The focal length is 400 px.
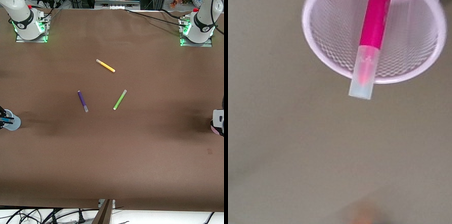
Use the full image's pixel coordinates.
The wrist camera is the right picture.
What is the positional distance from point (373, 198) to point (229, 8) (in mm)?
360

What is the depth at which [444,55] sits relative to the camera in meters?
0.368

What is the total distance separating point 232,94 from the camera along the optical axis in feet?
1.526

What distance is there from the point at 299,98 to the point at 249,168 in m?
0.187

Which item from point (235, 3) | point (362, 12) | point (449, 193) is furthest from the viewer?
point (449, 193)

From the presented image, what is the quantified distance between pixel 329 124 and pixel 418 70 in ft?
0.757

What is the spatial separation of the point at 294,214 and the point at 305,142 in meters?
0.218

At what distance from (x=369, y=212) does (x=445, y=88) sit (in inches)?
12.10

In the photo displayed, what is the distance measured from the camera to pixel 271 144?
53.2cm

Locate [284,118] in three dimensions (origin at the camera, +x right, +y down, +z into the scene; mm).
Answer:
(-65, 7, 484)

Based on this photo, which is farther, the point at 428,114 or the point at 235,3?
the point at 428,114

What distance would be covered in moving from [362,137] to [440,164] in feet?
0.358

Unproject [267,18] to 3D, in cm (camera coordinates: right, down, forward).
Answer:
(-6.7, -8.7, 37.0)

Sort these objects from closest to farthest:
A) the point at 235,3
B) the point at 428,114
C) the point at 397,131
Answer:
the point at 235,3 < the point at 428,114 < the point at 397,131

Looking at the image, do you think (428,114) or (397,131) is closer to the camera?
(428,114)

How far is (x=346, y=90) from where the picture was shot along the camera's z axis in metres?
0.429

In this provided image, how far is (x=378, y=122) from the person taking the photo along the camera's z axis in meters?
0.460

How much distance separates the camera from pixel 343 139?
1.635 ft

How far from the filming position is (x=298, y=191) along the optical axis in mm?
622

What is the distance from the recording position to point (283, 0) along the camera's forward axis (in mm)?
351

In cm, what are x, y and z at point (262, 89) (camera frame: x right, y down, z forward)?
(-8.5, -2.5, 45.0)

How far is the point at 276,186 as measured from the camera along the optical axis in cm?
62.1

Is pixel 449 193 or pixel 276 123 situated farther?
pixel 449 193
